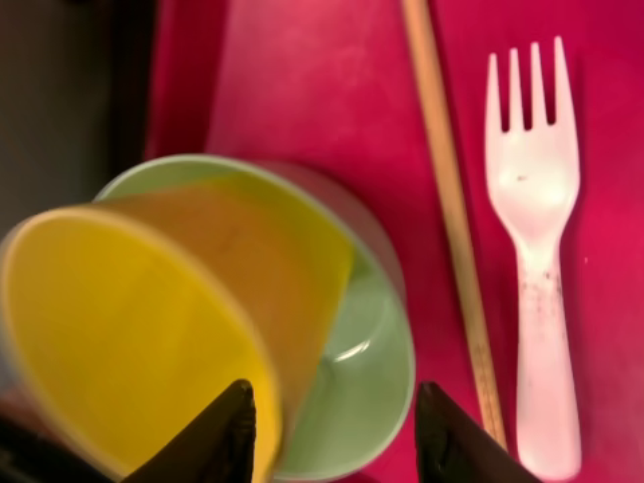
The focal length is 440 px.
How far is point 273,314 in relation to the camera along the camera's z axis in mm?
88

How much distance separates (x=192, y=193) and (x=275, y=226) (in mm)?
21

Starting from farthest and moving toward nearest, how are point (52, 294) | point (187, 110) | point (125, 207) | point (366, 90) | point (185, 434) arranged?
point (187, 110) > point (366, 90) > point (52, 294) > point (125, 207) > point (185, 434)

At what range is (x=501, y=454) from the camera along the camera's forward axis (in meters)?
0.061

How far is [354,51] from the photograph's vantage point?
136 mm

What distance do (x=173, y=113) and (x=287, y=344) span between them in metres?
0.107

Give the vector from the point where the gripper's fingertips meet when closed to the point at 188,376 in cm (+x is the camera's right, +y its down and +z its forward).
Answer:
(-4.5, 0.8, 4.4)

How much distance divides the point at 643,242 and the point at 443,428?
0.100 metres

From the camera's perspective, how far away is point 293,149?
0.156 metres

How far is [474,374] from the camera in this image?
163 mm

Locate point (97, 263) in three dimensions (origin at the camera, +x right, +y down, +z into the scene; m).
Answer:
(-0.062, 0.006, 0.121)

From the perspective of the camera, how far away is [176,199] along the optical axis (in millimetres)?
100

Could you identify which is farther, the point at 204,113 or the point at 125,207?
the point at 204,113

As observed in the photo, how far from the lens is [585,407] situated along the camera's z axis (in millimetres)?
155

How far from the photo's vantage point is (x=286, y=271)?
0.332 ft

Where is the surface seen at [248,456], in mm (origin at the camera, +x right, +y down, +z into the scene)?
(-15, 43, 87)

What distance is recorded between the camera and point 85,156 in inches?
6.96

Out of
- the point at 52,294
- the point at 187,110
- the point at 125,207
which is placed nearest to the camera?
the point at 125,207

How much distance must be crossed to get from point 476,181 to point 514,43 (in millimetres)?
41

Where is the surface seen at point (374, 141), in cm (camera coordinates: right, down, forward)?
(1.8, -3.3, 14.4)

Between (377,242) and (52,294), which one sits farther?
(377,242)

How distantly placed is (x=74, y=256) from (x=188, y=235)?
45mm

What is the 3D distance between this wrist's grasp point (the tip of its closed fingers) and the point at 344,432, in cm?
5.6

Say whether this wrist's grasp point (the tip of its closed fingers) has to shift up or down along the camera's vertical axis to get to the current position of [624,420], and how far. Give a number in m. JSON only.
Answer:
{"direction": "down", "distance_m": 0.030}

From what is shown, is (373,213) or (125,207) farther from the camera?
(373,213)

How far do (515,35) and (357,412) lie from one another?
0.126 metres

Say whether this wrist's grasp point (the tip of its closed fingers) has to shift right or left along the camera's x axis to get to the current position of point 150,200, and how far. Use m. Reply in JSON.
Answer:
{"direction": "left", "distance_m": 0.040}
